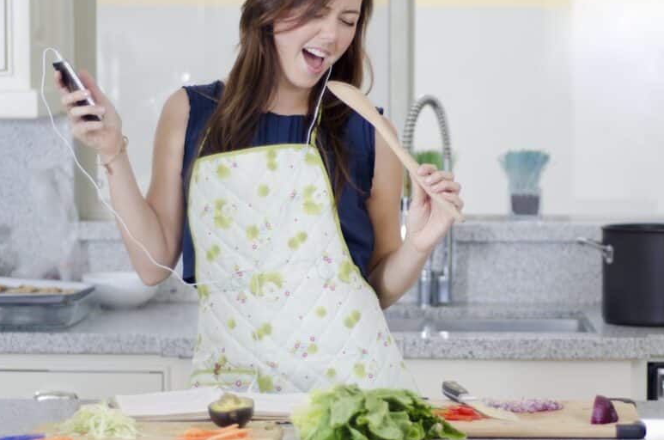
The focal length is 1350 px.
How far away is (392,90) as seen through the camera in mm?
3651

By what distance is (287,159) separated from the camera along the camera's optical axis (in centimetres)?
241

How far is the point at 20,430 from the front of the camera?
1914 millimetres

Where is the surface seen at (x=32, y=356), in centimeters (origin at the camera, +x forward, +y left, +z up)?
(308, 68, -31)

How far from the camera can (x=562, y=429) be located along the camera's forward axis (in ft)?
6.12

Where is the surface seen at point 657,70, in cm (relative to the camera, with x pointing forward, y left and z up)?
(362, -88, 40)

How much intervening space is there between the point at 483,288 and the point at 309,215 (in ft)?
4.21

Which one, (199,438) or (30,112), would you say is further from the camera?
(30,112)

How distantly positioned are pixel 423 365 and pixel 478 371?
0.13 meters

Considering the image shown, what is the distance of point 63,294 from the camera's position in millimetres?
3152

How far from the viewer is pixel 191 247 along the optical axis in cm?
244

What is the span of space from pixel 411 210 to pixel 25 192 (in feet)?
5.49

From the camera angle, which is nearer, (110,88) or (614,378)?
(614,378)

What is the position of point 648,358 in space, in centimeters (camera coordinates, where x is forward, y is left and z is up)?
(302, -71, -31)

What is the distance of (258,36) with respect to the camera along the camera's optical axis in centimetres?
238

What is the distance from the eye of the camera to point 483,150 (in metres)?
3.67

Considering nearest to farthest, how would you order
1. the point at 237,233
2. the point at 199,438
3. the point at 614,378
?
the point at 199,438, the point at 237,233, the point at 614,378

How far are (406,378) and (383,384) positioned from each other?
79 millimetres

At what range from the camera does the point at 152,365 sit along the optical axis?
3060 mm

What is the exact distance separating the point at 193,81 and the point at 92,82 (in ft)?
5.17

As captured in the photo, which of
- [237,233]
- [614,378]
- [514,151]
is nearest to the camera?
[237,233]

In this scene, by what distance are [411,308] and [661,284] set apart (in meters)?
0.66

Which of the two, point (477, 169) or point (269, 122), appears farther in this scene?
point (477, 169)
